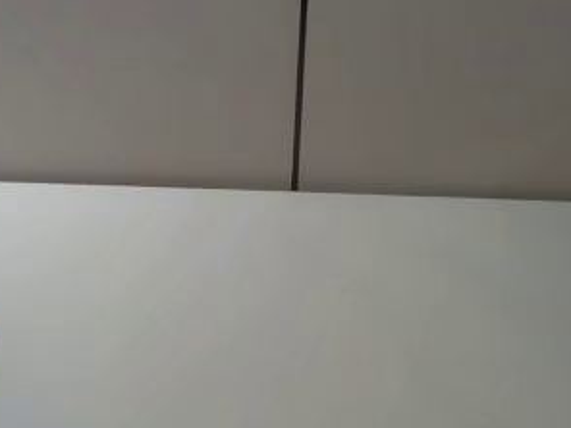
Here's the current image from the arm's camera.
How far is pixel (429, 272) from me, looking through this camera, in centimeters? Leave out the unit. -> 43.2
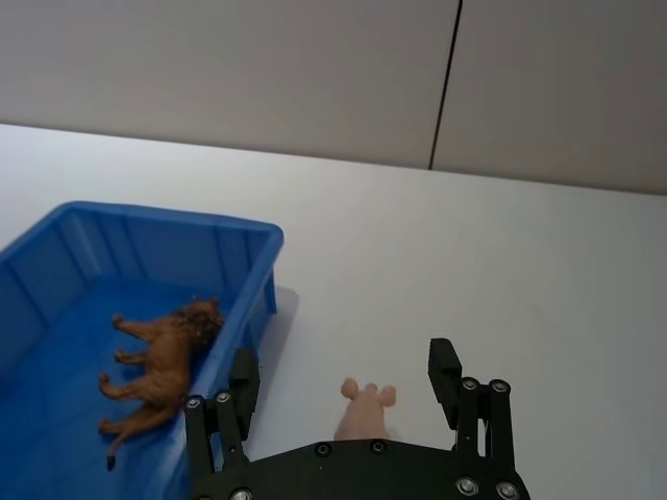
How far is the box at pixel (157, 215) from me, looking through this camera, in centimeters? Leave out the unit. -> 30.5
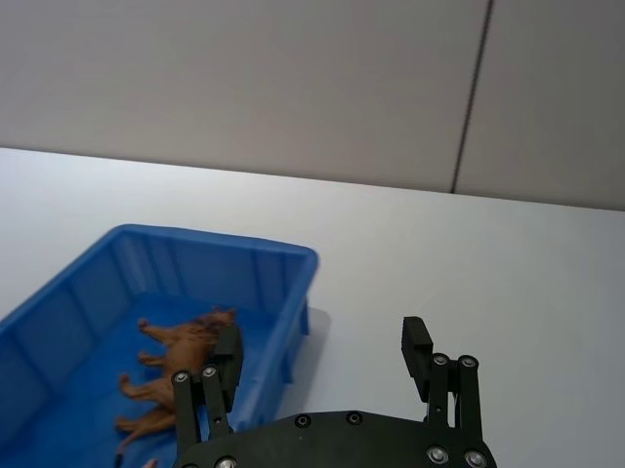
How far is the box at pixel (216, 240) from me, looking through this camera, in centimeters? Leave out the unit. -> 30.2
